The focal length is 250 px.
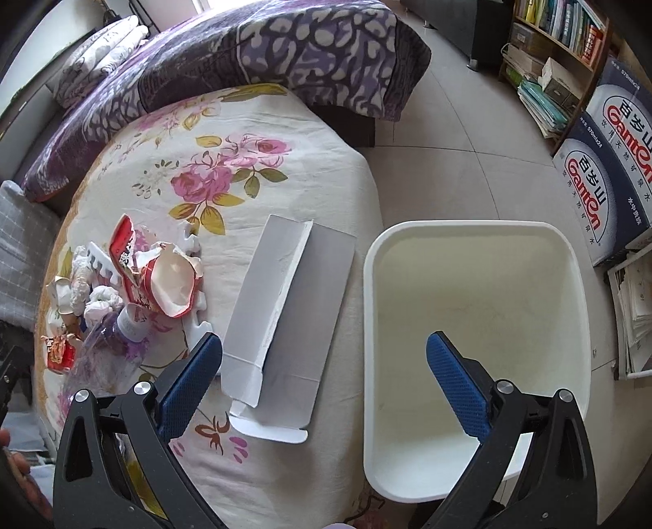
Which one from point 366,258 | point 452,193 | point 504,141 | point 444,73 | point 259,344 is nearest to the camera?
point 259,344

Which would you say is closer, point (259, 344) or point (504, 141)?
point (259, 344)

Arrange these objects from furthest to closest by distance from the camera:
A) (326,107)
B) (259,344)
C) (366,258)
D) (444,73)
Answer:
(444,73) → (326,107) → (366,258) → (259,344)

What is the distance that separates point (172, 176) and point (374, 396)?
1.048ft

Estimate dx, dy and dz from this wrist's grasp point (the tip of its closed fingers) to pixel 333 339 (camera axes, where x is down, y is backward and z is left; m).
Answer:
(0.016, -0.046, -0.004)

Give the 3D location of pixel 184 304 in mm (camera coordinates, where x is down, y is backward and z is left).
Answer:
(32, -183, 117)

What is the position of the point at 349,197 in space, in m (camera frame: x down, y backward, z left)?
(-0.060, -0.214, -0.020)

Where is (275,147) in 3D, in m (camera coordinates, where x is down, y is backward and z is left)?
(-0.135, -0.261, 0.058)

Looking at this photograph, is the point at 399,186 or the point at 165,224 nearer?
the point at 165,224

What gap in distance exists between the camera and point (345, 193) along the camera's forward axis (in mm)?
215

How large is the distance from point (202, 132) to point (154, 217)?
5.30 inches

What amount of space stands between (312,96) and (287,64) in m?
0.083

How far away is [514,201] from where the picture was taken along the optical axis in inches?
18.63

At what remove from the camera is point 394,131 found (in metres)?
0.586

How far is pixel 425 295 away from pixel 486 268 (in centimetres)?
7.5

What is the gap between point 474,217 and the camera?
1.549 feet

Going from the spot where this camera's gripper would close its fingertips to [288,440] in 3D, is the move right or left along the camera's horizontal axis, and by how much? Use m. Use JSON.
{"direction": "left", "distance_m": 0.027}

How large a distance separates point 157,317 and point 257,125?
0.256m

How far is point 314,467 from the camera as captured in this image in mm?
142

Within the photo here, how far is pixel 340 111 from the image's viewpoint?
1.485 ft

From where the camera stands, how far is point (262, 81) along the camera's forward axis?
1.170 ft

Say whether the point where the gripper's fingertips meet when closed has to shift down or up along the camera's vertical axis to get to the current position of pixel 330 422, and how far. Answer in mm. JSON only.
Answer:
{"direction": "down", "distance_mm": 75}

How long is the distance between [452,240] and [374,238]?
6.9 cm

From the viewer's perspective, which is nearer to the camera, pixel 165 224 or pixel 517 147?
pixel 165 224

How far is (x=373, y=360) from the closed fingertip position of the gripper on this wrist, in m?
0.051

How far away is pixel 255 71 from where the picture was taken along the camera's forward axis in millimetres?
339

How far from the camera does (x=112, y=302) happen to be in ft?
0.620
